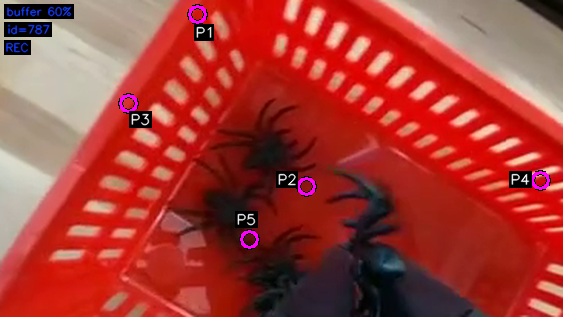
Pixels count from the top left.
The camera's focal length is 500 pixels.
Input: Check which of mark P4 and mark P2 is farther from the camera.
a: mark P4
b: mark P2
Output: b
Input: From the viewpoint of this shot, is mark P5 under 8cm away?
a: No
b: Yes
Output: a
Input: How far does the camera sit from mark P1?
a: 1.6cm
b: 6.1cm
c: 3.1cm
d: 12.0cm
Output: d
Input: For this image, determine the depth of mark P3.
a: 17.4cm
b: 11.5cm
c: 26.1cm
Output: b
